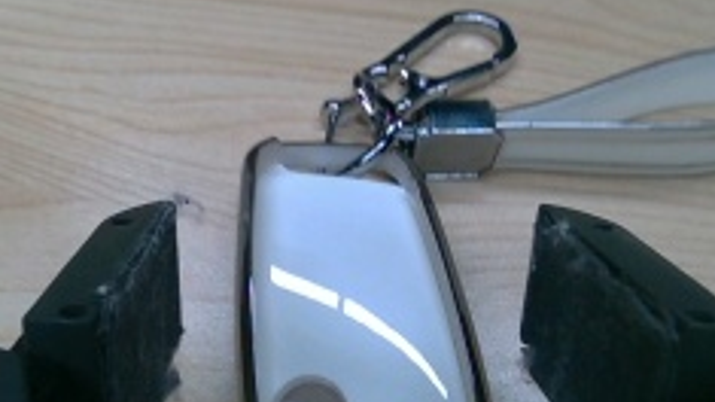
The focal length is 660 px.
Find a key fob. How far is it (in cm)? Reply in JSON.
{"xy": [366, 397], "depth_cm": 10.8}
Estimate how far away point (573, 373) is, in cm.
8.8
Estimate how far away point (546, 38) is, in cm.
16.7
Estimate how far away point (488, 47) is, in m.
0.166
